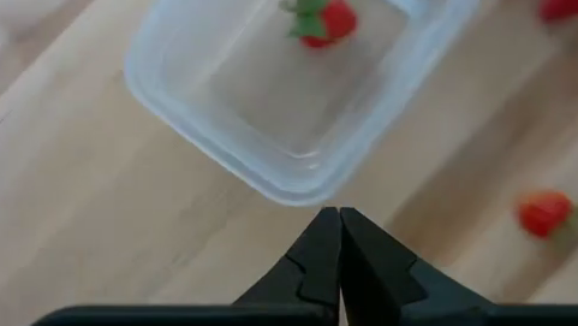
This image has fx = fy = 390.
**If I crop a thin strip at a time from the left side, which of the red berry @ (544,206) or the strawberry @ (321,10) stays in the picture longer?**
The red berry.

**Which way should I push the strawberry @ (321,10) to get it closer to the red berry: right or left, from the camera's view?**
Right.

